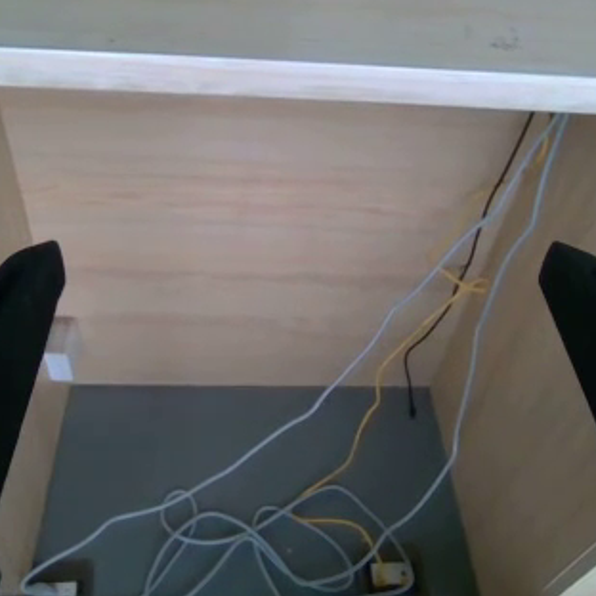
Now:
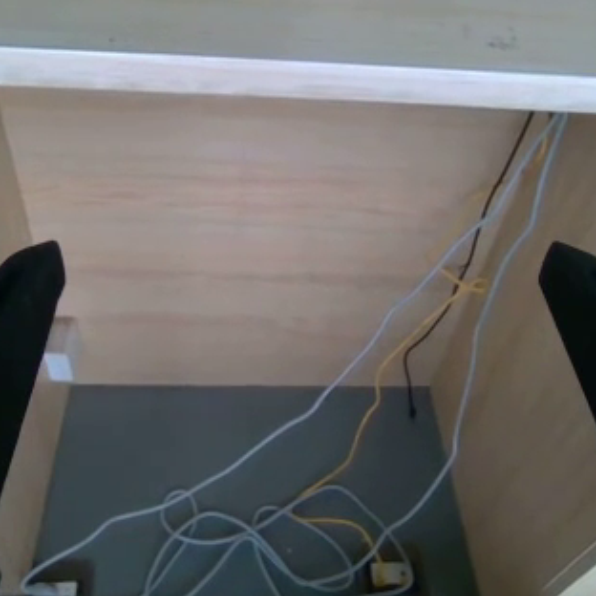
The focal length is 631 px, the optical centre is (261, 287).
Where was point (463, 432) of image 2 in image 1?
[463, 433]
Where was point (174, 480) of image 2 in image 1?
[174, 480]
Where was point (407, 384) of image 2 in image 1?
[408, 385]
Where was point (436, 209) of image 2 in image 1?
[437, 209]
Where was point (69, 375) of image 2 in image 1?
[69, 375]
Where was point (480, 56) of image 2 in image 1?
[481, 56]
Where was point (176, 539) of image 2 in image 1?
[176, 539]
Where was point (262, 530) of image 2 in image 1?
[262, 530]
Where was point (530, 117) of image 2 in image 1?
[530, 117]
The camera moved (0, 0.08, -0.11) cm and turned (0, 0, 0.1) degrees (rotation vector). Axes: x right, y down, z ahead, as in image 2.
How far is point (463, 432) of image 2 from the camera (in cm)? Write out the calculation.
Match in image 1: (463, 433)
Lens distortion: small
With the camera's turn undone = (463, 433) rotated by (0, 0, -0.1) degrees = (463, 433)
Shift in y = 433 - 432 = 1 px, too small to triangulate
Estimated depth ~ 111.3 cm
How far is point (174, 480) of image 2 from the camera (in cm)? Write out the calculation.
Match in image 1: (174, 480)
Lens distortion: small
With the camera's turn undone = (174, 480) rotated by (0, 0, -0.1) degrees = (174, 480)
Shift in x = 174 - 174 = 0 px, too small to triangulate
Estimated depth ~ 114.5 cm
